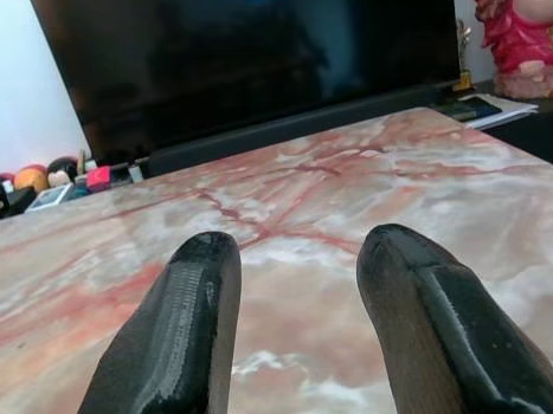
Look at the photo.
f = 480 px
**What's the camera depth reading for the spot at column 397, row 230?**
Approximately 0.097 m

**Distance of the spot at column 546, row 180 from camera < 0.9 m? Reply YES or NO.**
YES

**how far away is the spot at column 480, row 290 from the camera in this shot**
Approximately 0.070 m

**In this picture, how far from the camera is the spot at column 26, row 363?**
Approximately 0.392 m

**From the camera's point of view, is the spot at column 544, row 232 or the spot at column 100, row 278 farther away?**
The spot at column 100, row 278

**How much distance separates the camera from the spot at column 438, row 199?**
Approximately 0.475 m

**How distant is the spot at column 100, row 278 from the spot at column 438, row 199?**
Approximately 0.359 m

